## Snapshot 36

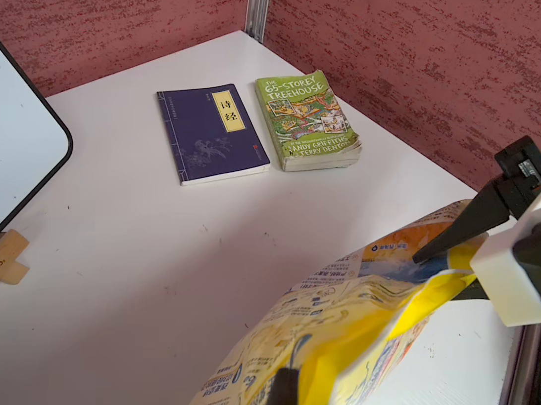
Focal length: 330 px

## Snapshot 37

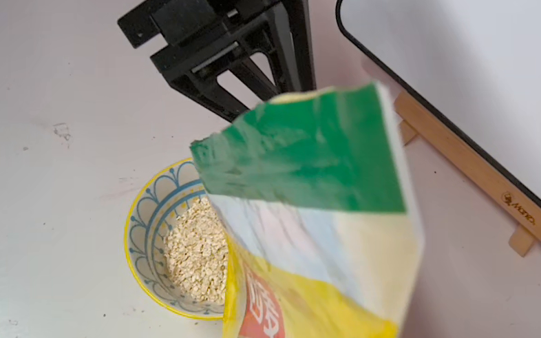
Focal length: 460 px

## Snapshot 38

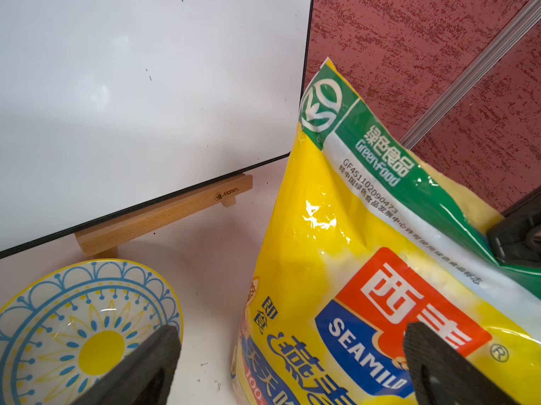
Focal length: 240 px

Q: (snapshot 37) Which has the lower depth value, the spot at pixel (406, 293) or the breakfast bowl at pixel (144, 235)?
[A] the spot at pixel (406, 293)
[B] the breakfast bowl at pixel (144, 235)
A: [A] the spot at pixel (406, 293)
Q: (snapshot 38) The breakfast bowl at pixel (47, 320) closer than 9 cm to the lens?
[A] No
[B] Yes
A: [A] No
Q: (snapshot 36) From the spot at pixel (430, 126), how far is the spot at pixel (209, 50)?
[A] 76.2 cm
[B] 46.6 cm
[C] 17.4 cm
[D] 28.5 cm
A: [B] 46.6 cm
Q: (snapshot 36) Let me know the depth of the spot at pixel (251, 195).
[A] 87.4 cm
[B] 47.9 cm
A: [B] 47.9 cm
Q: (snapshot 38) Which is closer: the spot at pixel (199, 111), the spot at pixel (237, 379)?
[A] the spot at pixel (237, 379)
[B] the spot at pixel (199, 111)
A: [A] the spot at pixel (237, 379)
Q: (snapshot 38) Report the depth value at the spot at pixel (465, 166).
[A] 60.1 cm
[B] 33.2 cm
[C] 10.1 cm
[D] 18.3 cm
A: [A] 60.1 cm
